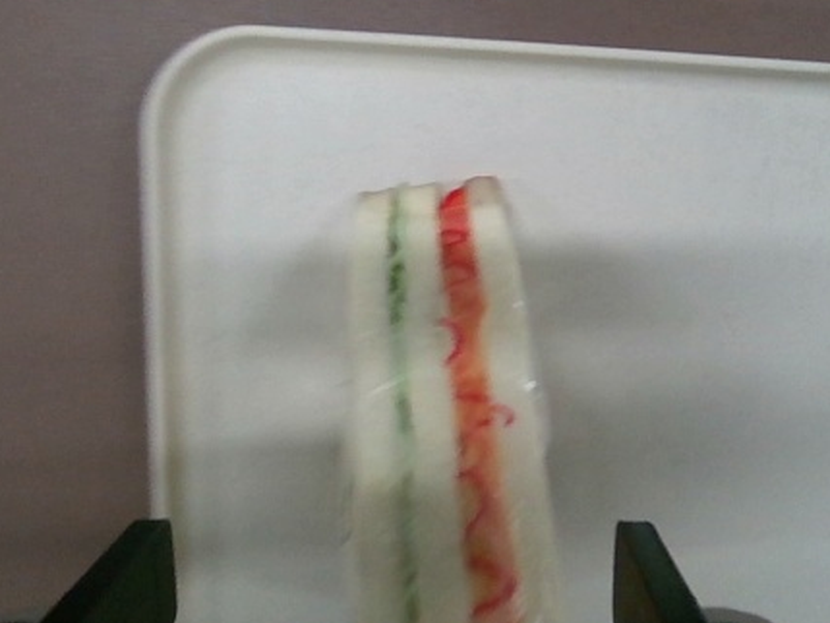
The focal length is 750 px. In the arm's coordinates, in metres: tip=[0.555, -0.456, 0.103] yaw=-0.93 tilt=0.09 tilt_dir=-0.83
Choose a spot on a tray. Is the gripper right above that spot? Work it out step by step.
Tray: pixel (798, 302)
Spot straight below the gripper: (398, 501)
Error right in the image ≈ 0.150 m
Error up in the image ≈ 0.029 m
Image right, in the arm's axes = (cos(yaw), sin(yaw)) = (cos(-0.93), sin(-0.93)) = (0.598, -0.802)
Image up, in the arm's axes = (-sin(yaw), cos(yaw)) = (0.802, 0.598)
Move = error right * image right + error up * image up = 0.150 * (0.598, -0.802) + 0.029 * (0.802, 0.598) = (0.113, -0.103) m
New position = tip + move = (0.555, -0.456) + (0.113, -0.103) = (0.668, -0.559) m
Distance to move = sqrt(0.113^2 + (-0.103)^2) = 0.153 m
Lined up (within 0.02 m)? 0.153 >= 0.02, so no
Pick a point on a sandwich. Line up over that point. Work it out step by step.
Sandwich: pixel (442, 436)
Spot straight below the gripper: (398, 501)
Error right in the image ≈ 0.012 m
Error up in the image ≈ 0.014 m
Image right, in the arm's axes = (cos(yaw), sin(yaw)) = (cos(-0.93), sin(-0.93)) = (0.598, -0.802)
Image up, in the arm's axes = (-sin(yaw), cos(yaw)) = (0.802, 0.598)
Move = error right * image right + error up * image up = 0.012 * (0.598, -0.802) + 0.014 * (0.802, 0.598) = (0.018, -0.001) m
New position = tip + move = (0.555, -0.456) + (0.018, -0.001) = (0.573, -0.457) m
Distance to move = sqrt(0.018^2 + (-0.001)^2) = 0.018 m
Lined up already (within 0.02 m)? 0.018 < 0.02, so yes
